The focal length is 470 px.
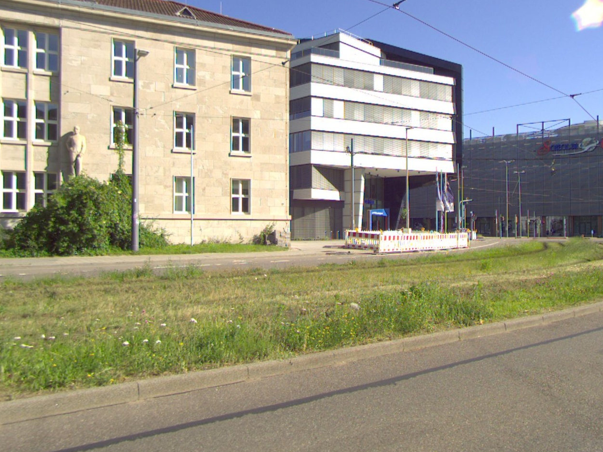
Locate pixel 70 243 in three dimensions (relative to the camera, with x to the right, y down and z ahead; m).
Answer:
(-9.66, 0.69, 19.86)

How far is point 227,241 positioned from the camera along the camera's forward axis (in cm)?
2738

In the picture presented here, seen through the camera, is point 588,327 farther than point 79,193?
No

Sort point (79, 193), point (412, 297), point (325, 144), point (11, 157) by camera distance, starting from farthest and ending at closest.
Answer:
point (325, 144)
point (11, 157)
point (79, 193)
point (412, 297)

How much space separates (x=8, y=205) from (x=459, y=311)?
96.3ft

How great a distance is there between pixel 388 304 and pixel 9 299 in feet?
20.1

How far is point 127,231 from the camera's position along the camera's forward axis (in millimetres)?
21904

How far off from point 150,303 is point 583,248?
22.6m

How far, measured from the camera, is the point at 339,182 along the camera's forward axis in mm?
56685

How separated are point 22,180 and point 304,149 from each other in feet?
108

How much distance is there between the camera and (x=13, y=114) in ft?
78.6

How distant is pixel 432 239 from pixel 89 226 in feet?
67.2

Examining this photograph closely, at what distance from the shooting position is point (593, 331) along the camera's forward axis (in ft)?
22.0

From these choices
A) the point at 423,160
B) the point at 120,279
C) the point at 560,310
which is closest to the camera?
the point at 560,310

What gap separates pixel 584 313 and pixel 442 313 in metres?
2.92

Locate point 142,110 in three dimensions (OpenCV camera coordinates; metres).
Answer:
(-8.67, -6.08, 25.74)

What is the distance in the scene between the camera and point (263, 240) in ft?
91.4

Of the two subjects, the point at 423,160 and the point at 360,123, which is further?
the point at 423,160

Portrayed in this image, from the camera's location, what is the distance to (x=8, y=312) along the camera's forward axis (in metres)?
7.01

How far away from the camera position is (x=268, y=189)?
28.4m

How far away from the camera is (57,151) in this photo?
24282mm

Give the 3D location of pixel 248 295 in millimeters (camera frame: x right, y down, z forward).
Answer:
(-977, 1251, 8826)

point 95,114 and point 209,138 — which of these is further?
point 209,138
